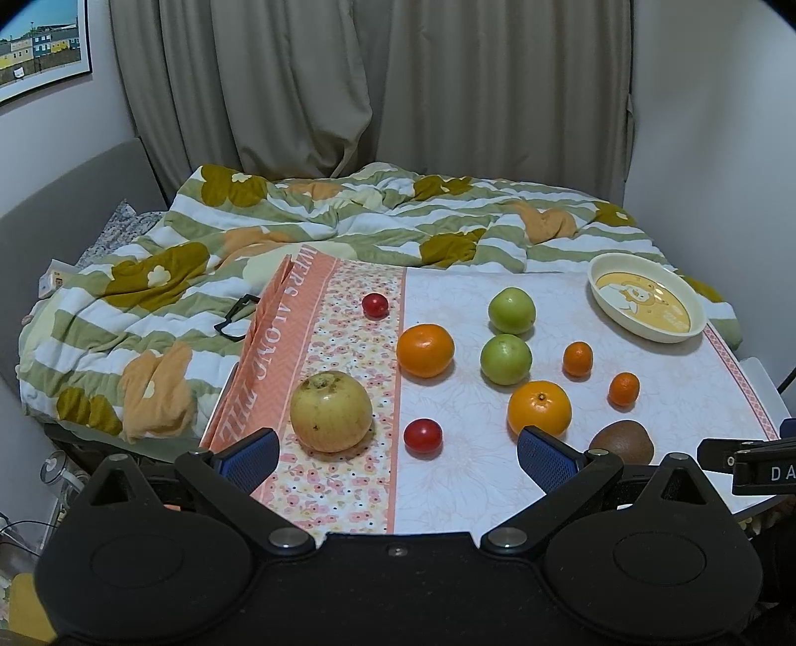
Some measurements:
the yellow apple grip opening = 7.1 cm
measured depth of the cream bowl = 40.4 cm
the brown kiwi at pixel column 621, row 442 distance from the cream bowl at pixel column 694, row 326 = 28.4 cm
